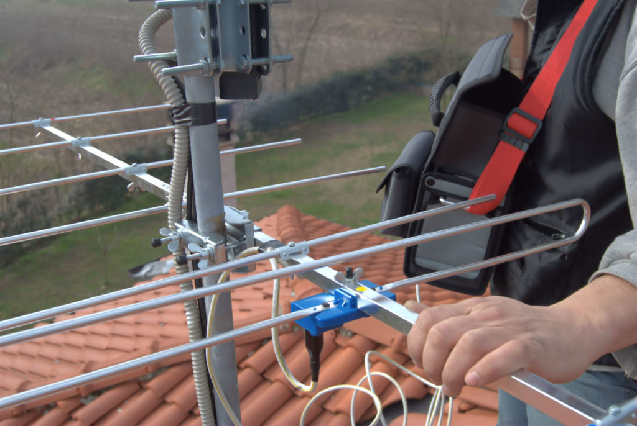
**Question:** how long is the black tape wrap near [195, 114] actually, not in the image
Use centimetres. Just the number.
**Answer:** 5

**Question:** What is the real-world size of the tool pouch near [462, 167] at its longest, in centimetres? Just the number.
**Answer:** 36

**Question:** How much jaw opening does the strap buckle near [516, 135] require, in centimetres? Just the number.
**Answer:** 5

